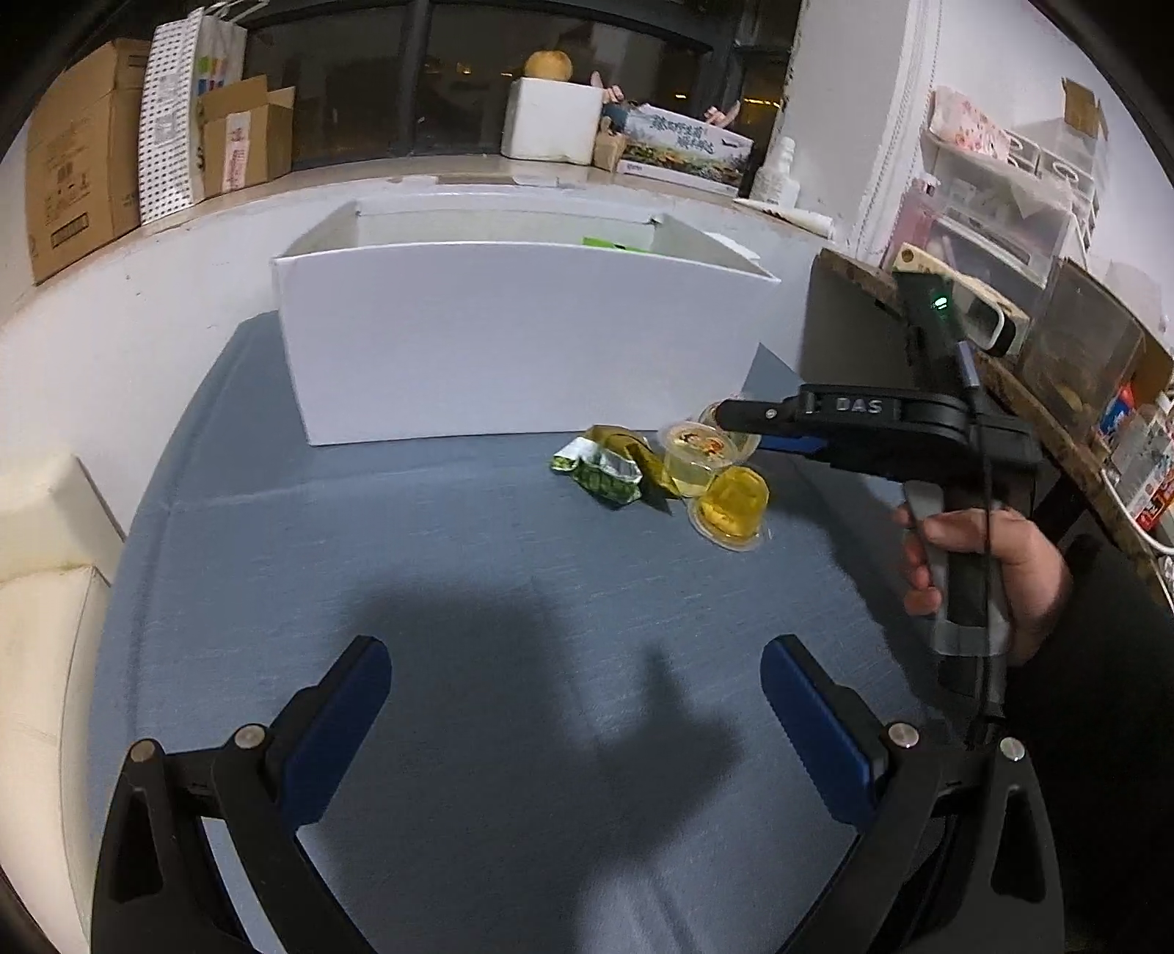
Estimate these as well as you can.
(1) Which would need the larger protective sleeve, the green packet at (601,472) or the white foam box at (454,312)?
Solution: The white foam box
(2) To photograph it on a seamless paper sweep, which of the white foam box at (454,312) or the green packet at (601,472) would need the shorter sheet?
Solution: The green packet
